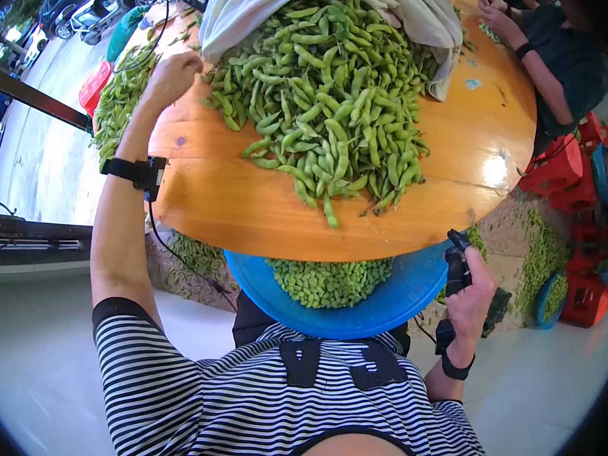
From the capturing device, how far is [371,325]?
354mm

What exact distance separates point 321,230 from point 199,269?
0.99 m

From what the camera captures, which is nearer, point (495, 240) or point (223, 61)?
point (223, 61)

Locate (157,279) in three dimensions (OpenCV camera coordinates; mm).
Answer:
(-826, 303, 1113)

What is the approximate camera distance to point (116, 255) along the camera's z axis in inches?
8.17

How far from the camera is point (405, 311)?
34.1 centimetres

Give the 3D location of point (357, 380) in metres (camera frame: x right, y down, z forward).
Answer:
(0.070, 0.195, 0.247)

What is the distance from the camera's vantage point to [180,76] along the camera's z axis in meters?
0.24

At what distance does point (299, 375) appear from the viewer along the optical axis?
0.24 meters

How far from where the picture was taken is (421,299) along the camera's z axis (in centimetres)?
33.9

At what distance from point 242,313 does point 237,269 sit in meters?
0.22

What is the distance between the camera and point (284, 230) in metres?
0.31

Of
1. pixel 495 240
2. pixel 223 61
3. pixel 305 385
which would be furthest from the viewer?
pixel 495 240

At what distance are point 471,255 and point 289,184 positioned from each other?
0.867 ft

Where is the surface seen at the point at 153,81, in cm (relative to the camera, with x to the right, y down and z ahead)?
(-20.4, -19.9, 22.1)

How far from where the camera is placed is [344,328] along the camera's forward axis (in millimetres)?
358

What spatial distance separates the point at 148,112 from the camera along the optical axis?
0.721 feet

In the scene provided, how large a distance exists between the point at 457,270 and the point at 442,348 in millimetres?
158

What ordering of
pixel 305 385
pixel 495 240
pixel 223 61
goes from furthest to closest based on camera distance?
pixel 495 240, pixel 223 61, pixel 305 385

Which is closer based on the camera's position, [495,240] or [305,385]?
[305,385]

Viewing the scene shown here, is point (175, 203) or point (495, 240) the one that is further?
point (495, 240)

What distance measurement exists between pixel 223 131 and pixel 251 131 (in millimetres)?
47

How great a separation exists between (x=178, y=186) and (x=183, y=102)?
16.4 cm
